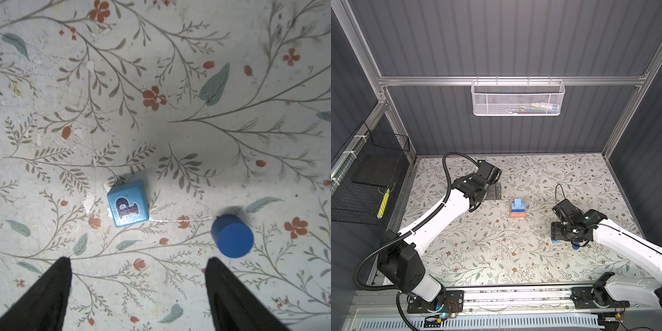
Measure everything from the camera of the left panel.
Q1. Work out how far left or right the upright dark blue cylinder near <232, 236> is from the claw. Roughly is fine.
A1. Right: 8 cm

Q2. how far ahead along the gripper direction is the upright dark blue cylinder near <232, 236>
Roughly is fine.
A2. 5 cm

